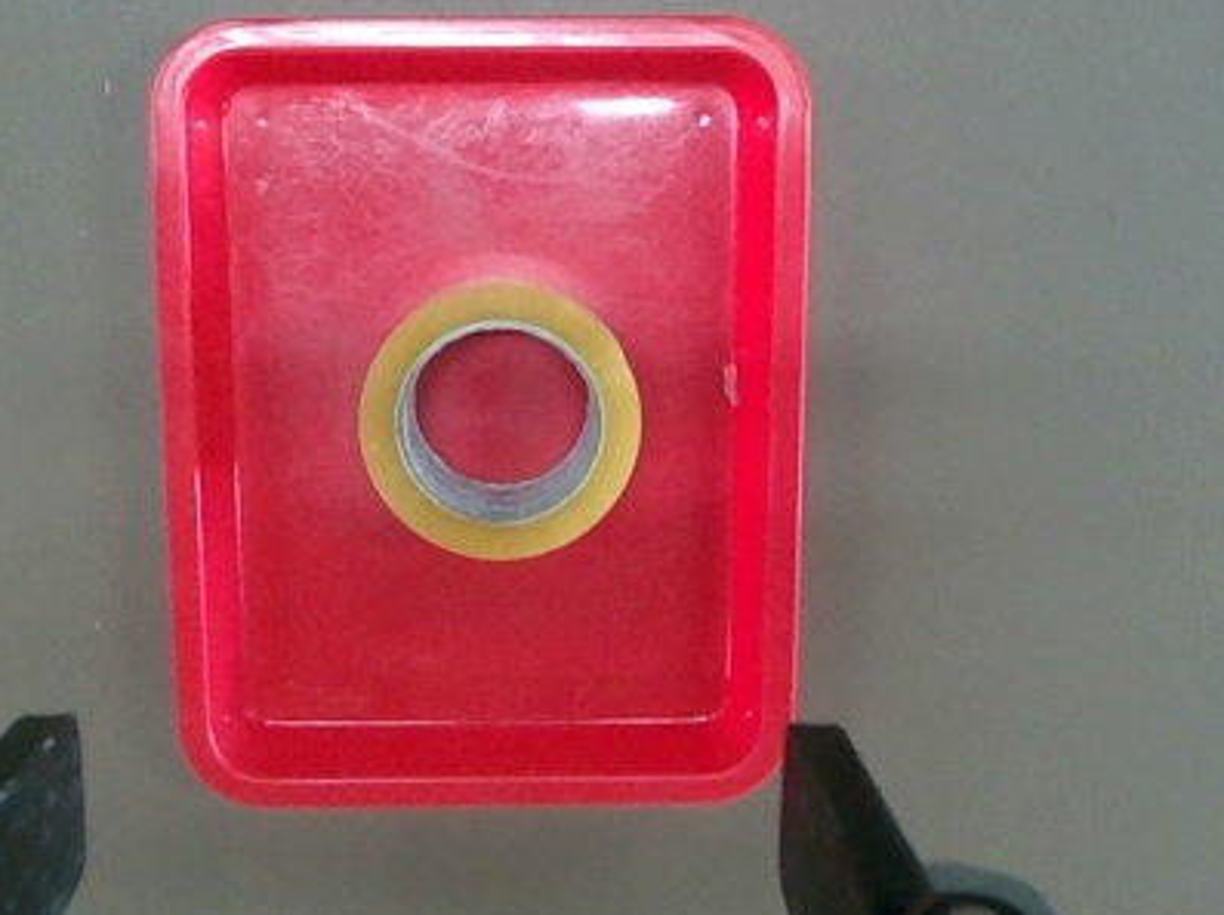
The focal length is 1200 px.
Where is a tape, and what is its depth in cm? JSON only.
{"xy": [470, 516], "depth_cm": 48.2}
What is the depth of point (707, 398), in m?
0.522
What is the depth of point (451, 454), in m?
0.524
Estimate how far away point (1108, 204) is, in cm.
51.2
